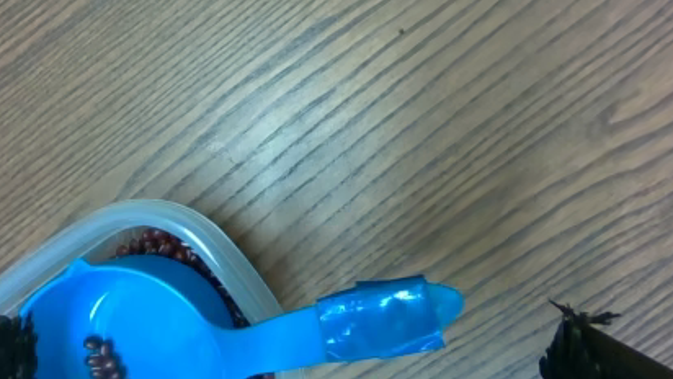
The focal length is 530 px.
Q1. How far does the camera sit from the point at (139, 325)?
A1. approx. 0.234 m

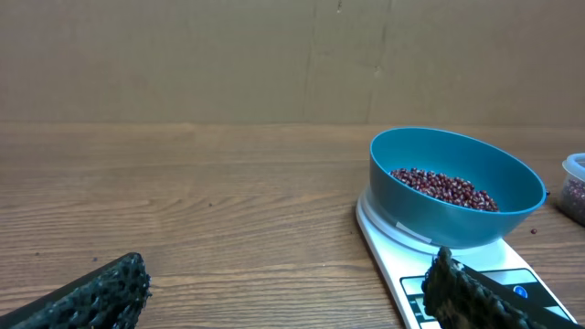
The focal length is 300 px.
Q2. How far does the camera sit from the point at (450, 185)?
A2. approx. 0.365 m

